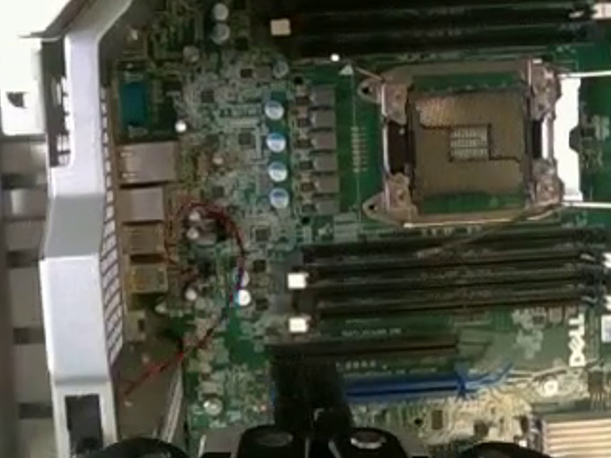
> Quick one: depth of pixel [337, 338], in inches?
14.6
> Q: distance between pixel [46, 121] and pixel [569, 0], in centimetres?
25.4
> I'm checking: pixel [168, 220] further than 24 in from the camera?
No.
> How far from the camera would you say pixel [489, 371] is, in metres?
0.382
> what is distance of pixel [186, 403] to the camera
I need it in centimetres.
36.7
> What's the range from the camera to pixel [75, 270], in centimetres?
20.6
